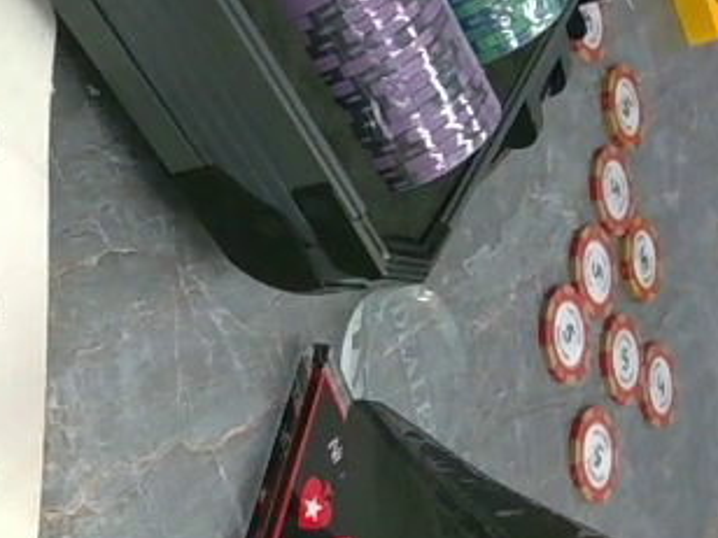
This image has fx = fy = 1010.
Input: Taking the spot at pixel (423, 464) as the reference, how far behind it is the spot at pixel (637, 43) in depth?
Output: It's 0.407 meters farther away.
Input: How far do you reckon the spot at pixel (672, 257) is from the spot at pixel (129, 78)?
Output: roughly 0.373 meters
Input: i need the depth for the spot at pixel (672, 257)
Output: Roughly 0.538 meters.
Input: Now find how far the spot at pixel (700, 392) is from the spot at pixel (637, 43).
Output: Somewhere around 0.177 meters.
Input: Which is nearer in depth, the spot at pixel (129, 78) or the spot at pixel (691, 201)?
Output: It's the spot at pixel (129, 78).
